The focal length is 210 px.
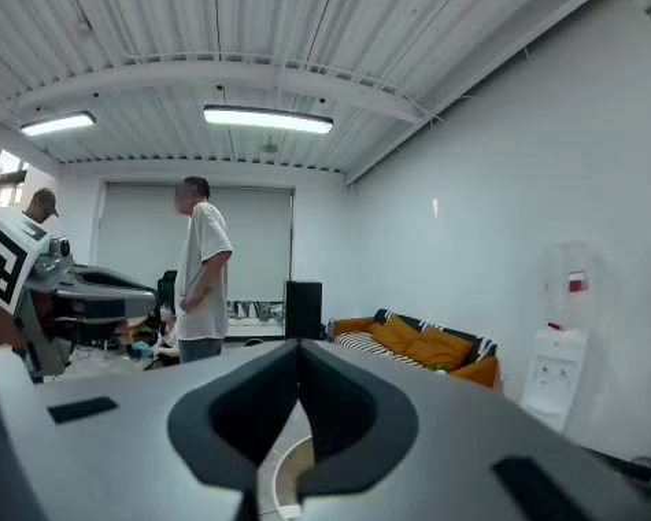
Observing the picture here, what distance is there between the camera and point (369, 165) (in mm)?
2981

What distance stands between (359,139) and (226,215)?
98.82 inches

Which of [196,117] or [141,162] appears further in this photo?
[141,162]

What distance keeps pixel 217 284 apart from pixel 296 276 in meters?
2.451

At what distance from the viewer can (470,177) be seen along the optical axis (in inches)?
64.22

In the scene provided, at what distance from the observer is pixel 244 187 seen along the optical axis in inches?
132.16

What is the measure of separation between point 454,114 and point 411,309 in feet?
7.127

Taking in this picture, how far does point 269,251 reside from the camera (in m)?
3.547

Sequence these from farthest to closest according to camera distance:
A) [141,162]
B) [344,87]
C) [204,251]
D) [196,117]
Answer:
1. [141,162]
2. [196,117]
3. [344,87]
4. [204,251]

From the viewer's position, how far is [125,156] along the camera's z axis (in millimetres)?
2343

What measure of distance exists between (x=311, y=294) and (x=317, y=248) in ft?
4.559

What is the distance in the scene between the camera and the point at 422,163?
7.157 feet

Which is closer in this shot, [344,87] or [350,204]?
[344,87]

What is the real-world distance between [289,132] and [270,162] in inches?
38.02

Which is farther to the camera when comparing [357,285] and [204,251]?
[357,285]

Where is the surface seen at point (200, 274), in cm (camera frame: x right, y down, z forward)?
(-62.7, 8.3, 93.5)

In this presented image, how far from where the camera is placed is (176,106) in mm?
1591

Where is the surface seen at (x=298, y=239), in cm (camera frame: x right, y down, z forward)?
(-46.9, -36.4, 351.7)

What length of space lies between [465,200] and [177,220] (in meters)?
4.073

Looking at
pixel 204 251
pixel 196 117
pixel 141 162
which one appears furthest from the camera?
pixel 141 162

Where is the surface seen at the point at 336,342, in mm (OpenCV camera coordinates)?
(155, 1069, 2659)

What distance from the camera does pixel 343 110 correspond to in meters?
2.008

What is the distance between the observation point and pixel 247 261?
3.414 m
